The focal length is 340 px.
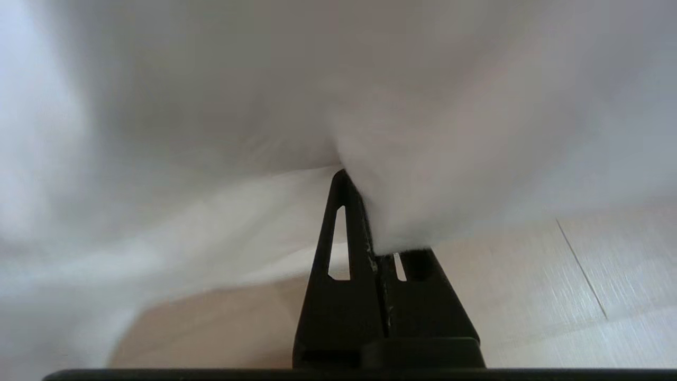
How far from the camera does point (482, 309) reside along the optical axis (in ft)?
1.87

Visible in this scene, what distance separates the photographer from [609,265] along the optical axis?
52.4 cm

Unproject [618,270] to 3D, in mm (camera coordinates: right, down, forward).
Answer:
(428, 121, 520)

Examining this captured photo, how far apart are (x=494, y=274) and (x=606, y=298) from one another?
16.5cm

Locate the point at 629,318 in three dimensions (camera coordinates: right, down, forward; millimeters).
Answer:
(443, 194, 518)

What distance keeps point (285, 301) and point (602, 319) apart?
21.48 inches

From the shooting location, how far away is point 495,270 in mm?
565

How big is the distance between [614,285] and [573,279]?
5.5 cm

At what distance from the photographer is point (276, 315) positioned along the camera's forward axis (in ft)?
2.28

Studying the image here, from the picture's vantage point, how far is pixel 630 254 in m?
0.52

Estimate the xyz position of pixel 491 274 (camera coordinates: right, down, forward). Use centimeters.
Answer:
(25.1, 13.7, 56.6)

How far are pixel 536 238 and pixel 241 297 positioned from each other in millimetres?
578

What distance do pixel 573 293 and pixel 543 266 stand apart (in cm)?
6.0

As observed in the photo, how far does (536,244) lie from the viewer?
1.806 feet

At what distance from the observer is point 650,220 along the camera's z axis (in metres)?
0.51

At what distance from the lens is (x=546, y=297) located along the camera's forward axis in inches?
21.69

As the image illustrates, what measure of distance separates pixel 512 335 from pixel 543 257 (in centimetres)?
14.2

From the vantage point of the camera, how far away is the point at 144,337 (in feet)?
2.69
